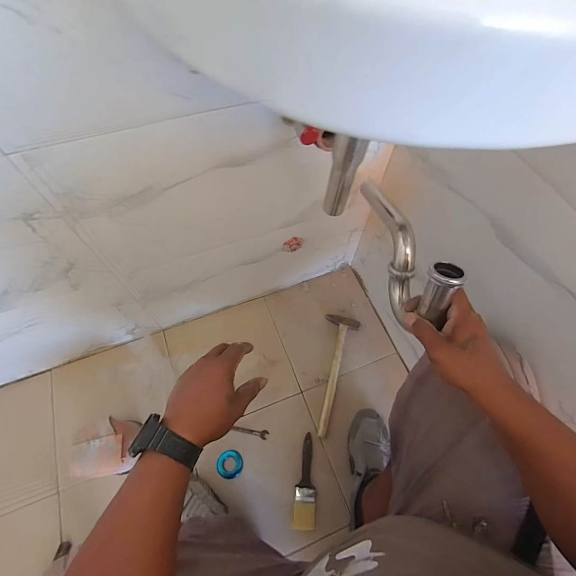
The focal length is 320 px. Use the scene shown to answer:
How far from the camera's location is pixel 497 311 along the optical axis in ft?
1.682

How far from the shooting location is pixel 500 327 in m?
0.515

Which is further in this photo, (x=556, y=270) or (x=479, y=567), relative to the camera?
(x=556, y=270)

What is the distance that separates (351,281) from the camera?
998 millimetres

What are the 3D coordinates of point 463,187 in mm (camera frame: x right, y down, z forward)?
(276, -158, 507)

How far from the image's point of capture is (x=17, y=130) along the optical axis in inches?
14.68

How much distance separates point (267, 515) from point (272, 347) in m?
0.396

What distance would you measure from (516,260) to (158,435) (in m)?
0.515

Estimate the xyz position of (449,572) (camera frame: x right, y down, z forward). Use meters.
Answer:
(0.143, 0.251, 0.284)

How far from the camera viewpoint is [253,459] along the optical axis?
0.776m

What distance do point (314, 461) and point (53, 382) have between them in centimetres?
70.4

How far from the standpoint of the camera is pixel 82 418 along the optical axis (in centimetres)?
80.9

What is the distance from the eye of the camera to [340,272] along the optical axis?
3.332 feet

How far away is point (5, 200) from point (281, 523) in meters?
0.801

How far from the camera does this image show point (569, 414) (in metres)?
0.451

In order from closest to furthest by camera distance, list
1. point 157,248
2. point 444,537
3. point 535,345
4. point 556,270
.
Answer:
point 444,537, point 556,270, point 535,345, point 157,248

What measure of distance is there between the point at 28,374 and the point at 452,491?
3.291ft

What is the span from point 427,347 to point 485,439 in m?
0.172

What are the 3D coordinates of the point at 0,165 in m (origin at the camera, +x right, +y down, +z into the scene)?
(-0.353, -0.151, 0.395)

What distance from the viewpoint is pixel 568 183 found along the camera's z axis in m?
0.371

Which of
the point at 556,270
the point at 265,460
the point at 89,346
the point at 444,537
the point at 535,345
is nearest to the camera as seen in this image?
the point at 444,537

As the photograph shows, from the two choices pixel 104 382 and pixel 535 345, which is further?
pixel 104 382

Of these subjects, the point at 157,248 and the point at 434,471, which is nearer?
the point at 434,471
